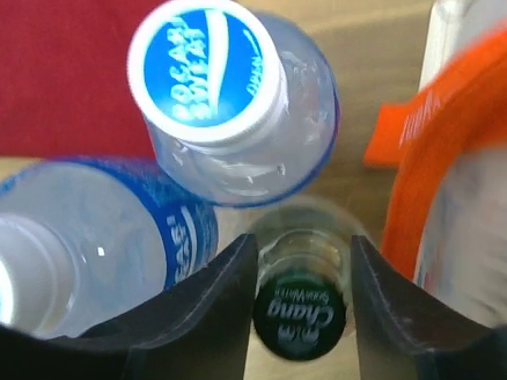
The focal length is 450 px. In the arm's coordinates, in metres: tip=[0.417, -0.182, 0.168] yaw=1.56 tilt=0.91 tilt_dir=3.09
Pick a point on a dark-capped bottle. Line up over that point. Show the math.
Dark-capped bottle: at (300, 312)
Spot straight below the gripper: (303, 246)
Error right in the image ≈ -0.001 m
Error up in the image ≈ -0.016 m
Image right, in the arm's axes = (cos(yaw), sin(yaw)) = (cos(1.56), sin(1.56)) = (0.011, 1.000)
Image up, in the arm's axes = (-sin(yaw), cos(yaw)) = (-1.000, 0.011)
Move = error right * image right + error up * image up = -0.001 * (0.011, 1.000) + (-0.016) * (-1.000, 0.011) = (0.016, -0.001) m
Goal = tip + move = (0.417, -0.182) + (0.016, -0.001) = (0.433, -0.183) m
Length of the move = sqrt(0.016^2 + (-0.001)^2) = 0.016 m
Lined up to begin with (within 0.02 m)? 0.016 < 0.02, so yes
